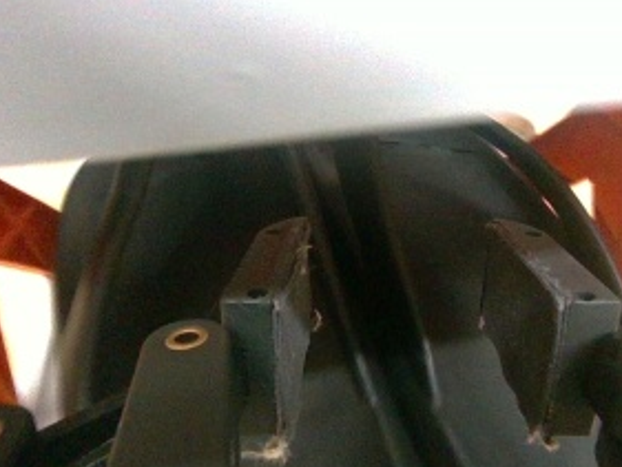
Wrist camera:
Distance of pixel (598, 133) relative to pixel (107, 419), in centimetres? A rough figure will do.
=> Approximately 20 centimetres
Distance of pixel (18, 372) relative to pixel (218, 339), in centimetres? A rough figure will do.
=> Approximately 15 centimetres
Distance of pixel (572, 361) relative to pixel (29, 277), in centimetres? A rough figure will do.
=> Approximately 20 centimetres
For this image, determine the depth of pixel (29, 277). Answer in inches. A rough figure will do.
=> Approximately 8 inches
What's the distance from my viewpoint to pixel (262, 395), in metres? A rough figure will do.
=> Approximately 0.08 metres
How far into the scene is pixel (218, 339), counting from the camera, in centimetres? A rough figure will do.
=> Approximately 7 centimetres
